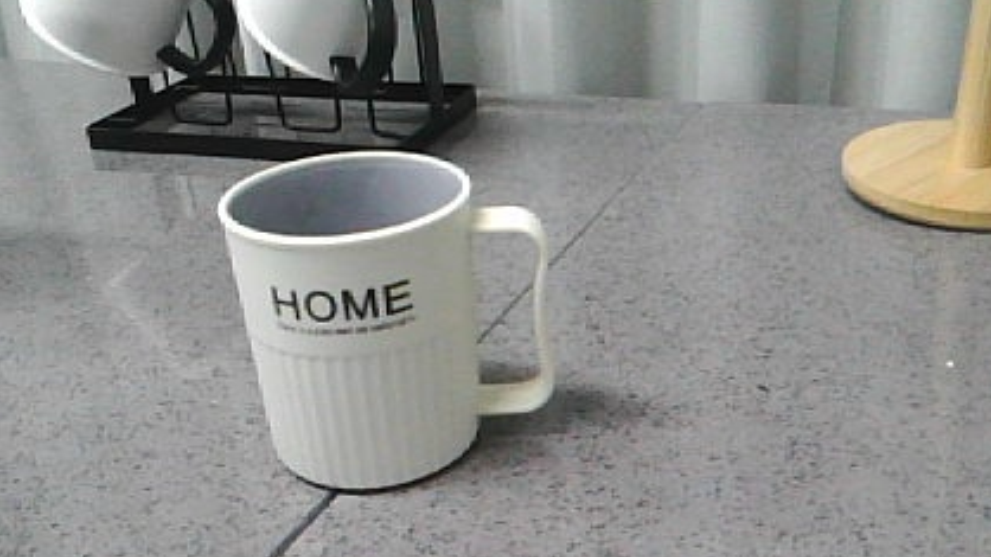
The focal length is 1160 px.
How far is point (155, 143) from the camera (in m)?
0.74
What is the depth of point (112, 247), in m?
0.61
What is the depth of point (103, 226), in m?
0.63
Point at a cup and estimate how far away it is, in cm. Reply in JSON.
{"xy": [366, 318], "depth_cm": 36.6}
